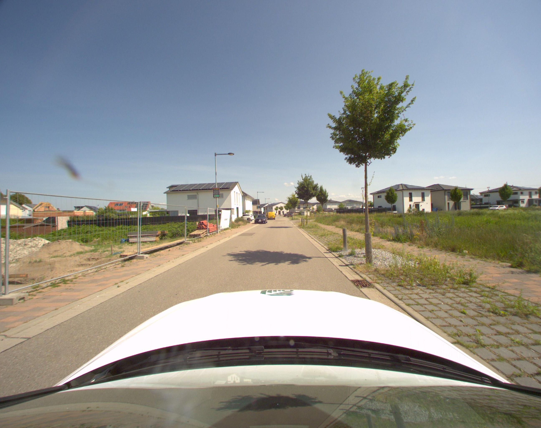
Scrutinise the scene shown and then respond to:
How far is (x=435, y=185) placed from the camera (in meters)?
61.5

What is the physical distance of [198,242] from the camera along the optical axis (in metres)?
11.1

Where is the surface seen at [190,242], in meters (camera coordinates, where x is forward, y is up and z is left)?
(10.60, -1.52, 4.40)

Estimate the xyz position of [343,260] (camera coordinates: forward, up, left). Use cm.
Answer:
(638, -147, -217)

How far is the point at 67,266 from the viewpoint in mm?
15791

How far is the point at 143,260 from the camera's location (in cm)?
681

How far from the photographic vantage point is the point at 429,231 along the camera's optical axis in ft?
25.8

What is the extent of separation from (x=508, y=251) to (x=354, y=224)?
12078mm

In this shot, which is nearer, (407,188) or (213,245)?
(213,245)

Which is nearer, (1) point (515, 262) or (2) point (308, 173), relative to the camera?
(1) point (515, 262)

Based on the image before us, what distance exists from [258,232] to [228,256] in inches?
360

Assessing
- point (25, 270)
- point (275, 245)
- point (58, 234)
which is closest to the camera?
point (275, 245)

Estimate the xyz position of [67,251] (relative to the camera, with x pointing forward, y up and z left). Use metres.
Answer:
(18.01, -3.42, 18.37)

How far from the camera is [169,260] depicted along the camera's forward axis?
22.2 ft

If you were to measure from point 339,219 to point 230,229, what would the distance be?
11776 mm

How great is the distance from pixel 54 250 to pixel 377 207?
6505 centimetres

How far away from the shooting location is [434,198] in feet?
190

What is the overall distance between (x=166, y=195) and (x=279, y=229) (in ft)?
77.5

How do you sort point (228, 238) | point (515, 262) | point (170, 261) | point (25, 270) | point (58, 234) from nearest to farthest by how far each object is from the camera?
point (515, 262) < point (170, 261) < point (228, 238) < point (25, 270) < point (58, 234)

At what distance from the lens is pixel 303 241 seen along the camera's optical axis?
36.4 ft

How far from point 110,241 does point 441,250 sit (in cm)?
3044

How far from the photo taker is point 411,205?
168 feet

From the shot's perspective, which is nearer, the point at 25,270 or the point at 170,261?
the point at 170,261
